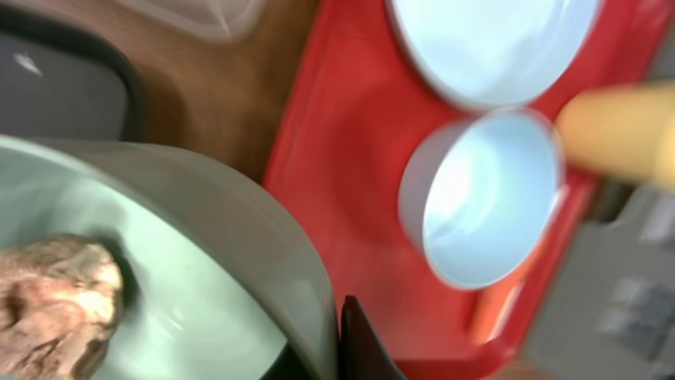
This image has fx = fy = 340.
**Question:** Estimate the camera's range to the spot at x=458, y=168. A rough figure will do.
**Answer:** 10 inches

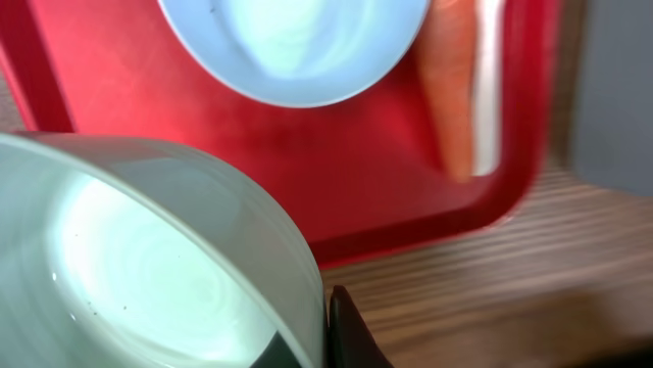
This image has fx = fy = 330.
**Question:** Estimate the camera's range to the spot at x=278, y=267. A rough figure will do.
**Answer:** 3 inches

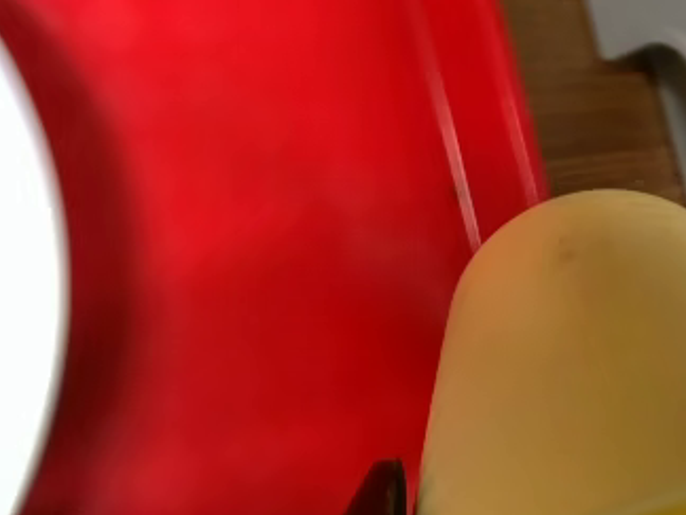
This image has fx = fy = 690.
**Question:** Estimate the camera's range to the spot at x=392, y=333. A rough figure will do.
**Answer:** 6 inches

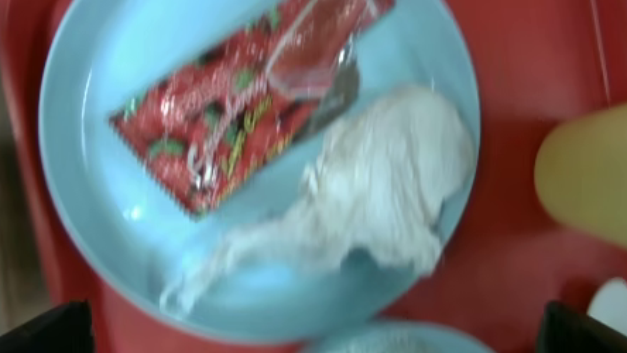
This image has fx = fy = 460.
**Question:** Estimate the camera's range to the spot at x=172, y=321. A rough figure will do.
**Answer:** 7 inches

